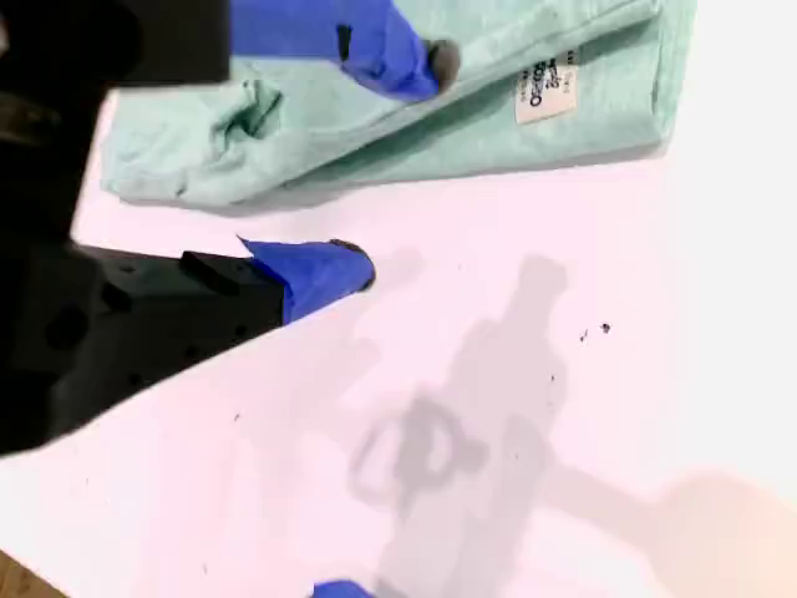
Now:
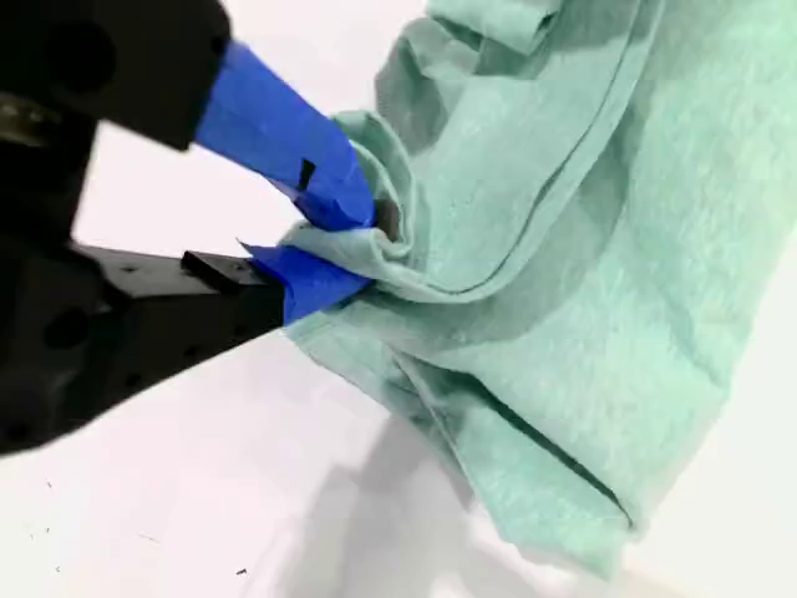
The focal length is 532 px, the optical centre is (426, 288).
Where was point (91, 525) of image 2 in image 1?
[120, 501]
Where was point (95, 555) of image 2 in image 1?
[132, 520]
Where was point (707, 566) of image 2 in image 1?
[472, 291]
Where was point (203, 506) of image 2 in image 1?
[189, 441]
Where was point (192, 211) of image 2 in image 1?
[88, 231]
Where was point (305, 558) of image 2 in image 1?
[267, 434]
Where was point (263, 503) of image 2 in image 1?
[226, 415]
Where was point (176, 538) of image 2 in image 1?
[181, 474]
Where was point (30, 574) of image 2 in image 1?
[92, 564]
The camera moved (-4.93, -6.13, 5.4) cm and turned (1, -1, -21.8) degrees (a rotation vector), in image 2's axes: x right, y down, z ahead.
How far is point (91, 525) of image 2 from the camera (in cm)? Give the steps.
Same point in image 1: (120, 501)
Lens distortion: too large to triangulate
Depth by eye ≈ 27.5 cm
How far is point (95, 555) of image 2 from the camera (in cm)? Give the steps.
Same point in image 1: (132, 520)
Lens distortion: too large to triangulate
Depth by eye ≈ 26.8 cm
